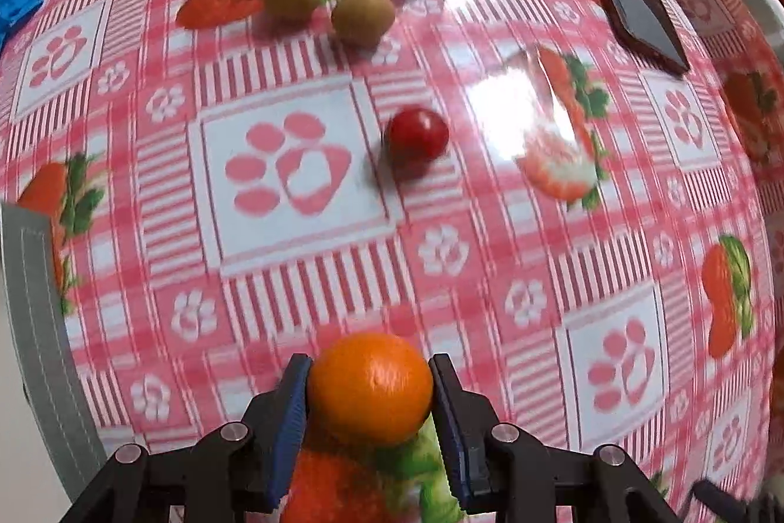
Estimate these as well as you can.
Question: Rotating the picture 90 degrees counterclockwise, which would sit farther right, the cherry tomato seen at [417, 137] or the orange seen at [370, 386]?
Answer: the orange

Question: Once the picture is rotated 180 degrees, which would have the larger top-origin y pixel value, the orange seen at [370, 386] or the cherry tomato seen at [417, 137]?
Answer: the cherry tomato

